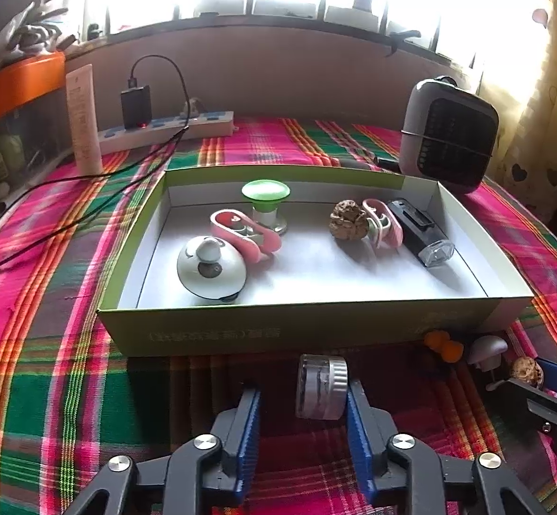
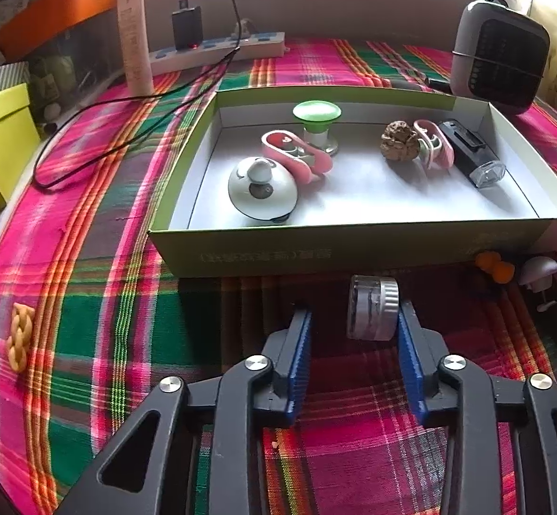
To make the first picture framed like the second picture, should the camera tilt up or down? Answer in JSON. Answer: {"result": "down"}
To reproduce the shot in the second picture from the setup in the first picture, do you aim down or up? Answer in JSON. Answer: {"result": "down"}
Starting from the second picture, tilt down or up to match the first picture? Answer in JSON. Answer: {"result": "up"}
